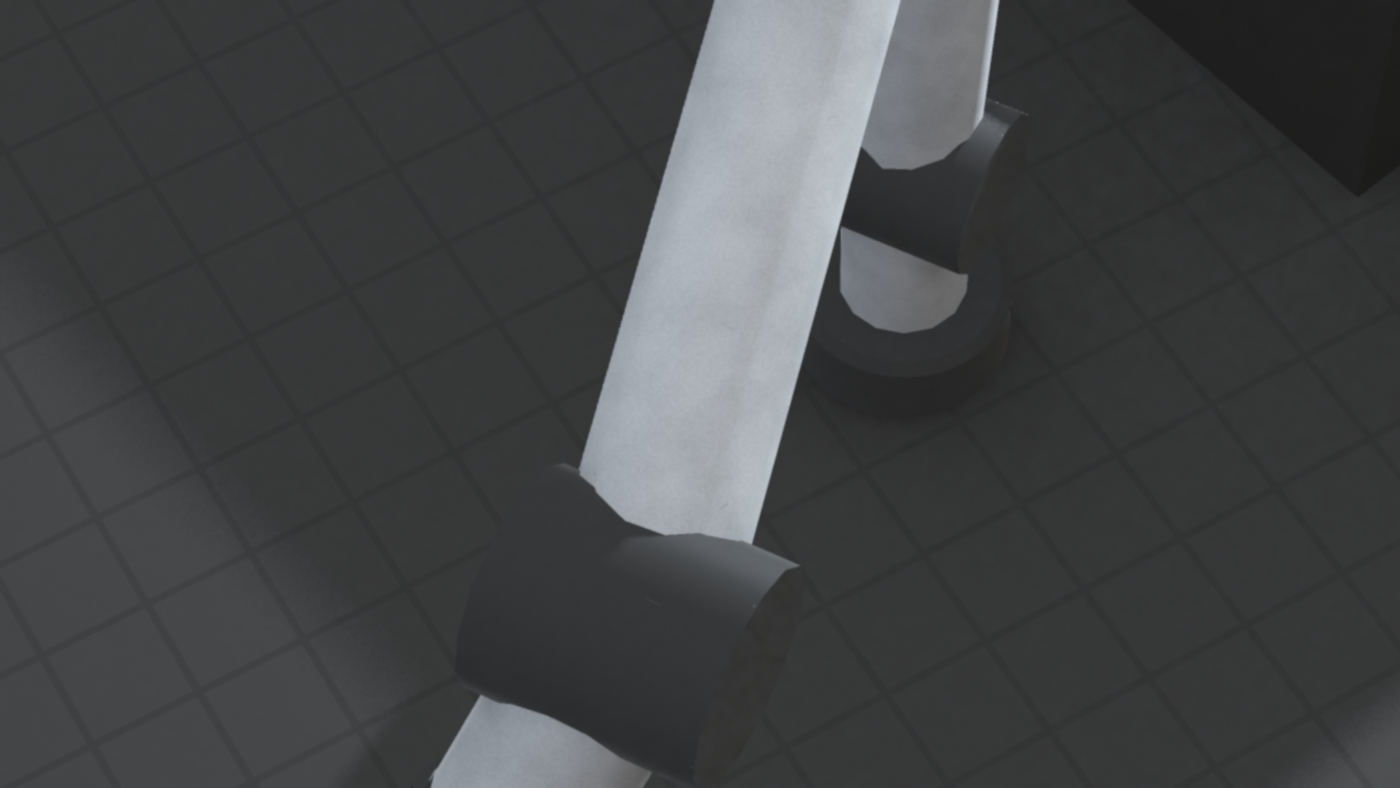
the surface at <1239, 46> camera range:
1.5 m.
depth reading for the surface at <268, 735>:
1.4 m.
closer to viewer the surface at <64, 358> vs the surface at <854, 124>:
The surface at <854, 124>.
